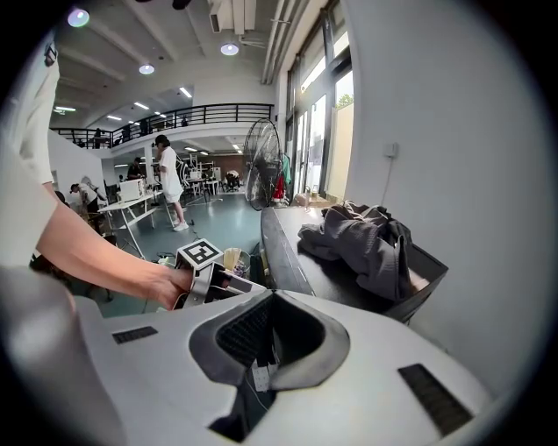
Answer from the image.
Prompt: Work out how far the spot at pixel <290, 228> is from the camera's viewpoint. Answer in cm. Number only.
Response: 44

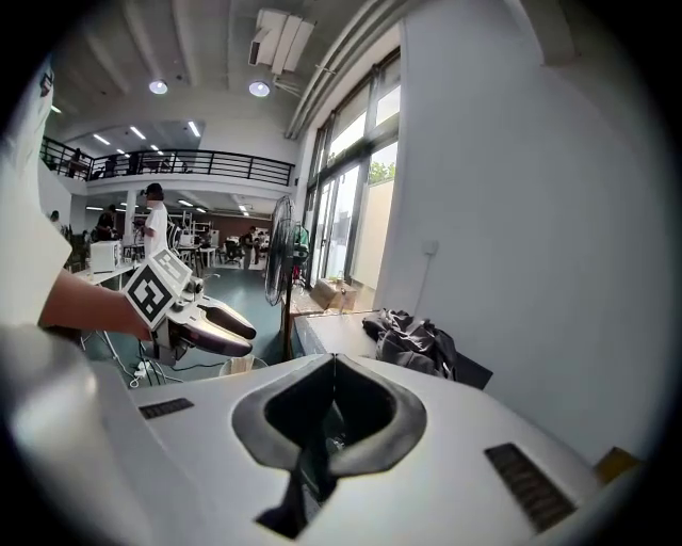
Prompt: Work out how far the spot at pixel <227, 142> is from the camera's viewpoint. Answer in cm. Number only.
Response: 342

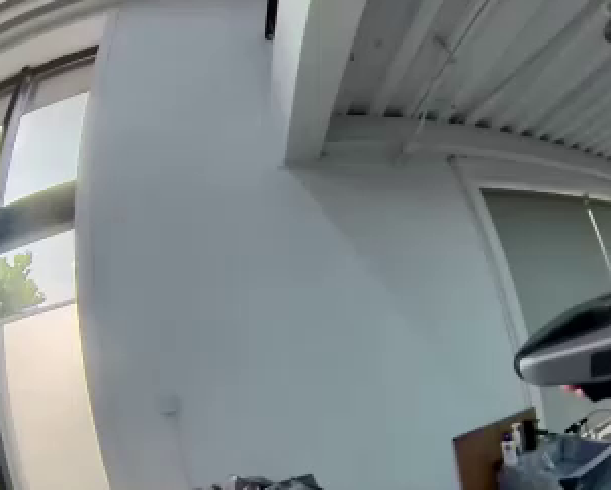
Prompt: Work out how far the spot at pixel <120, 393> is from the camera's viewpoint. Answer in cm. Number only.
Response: 116

